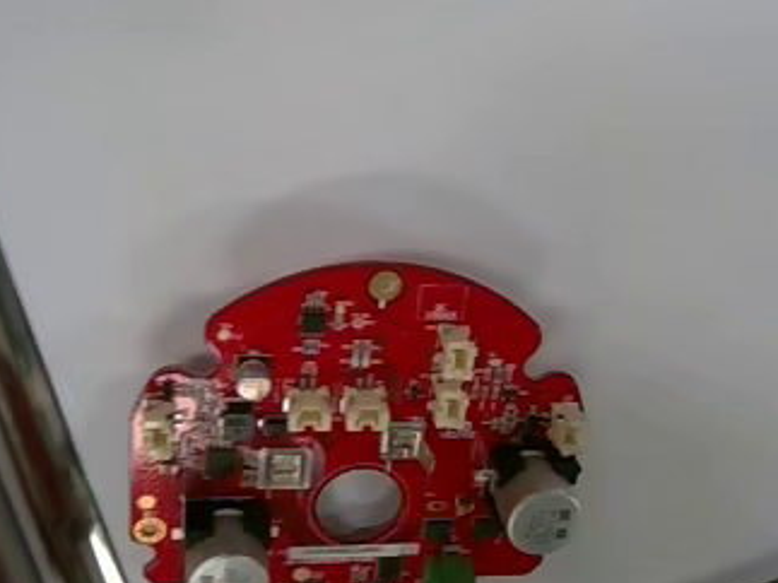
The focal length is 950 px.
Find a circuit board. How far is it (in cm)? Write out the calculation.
Pixel: (369, 449)
Opposite edges: (134, 423), (574, 480)
Size in pixels = √((574 − 134)² + (480 − 423)²) = 444 px
Actual size ≈ 8.7 cm
Distance = focal length × actual size / size in pixels = 950 × 8.7 / 444 = 18.6 cm
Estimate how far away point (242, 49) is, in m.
0.177
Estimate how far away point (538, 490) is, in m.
0.184
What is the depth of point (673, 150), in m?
0.200
